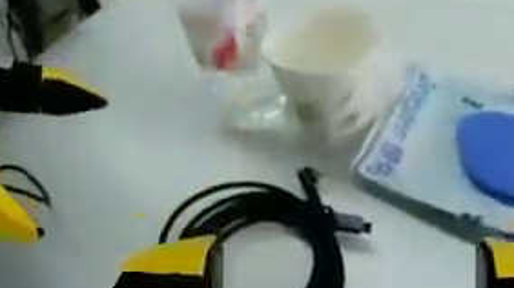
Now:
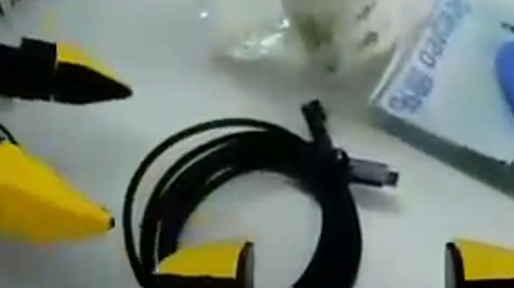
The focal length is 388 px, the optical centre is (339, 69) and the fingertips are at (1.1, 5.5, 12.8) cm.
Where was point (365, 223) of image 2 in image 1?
[347, 262]
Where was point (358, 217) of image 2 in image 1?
[341, 258]
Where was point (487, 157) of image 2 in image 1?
[443, 211]
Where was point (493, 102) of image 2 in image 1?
[451, 167]
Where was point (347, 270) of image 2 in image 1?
out of view
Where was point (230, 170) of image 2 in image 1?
[240, 222]
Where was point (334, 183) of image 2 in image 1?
[323, 231]
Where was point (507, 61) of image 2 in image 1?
[466, 131]
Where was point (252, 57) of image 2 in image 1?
[256, 128]
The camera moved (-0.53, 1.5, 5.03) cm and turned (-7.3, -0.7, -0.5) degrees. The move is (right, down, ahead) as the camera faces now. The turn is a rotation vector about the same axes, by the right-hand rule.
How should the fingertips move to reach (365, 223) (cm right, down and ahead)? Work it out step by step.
In image 1: (347, 262)
Lens distortion: too large to triangulate
Depth by eye ~ 16.0 cm
Right of the camera ~ 1.1 cm
Down from the camera ~ 6.8 cm
Offset = (right, down, depth) - fingertips = (1.1, 6.8, 16.0) - (1.1, 5.5, 12.8) = (0.0, 1.3, 3.2) cm
If I closed now, would that point be between the fingertips? no
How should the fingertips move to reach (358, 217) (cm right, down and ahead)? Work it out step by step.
In image 1: (341, 258)
Lens distortion: too large to triangulate
Depth by eye ~ 15.6 cm
Right of the camera ~ 0.8 cm
Down from the camera ~ 6.3 cm
Offset = (right, down, depth) - fingertips = (0.8, 6.3, 15.6) - (1.1, 5.5, 12.8) = (-0.3, 0.8, 2.8) cm
If I closed now, would that point be between the fingertips? no
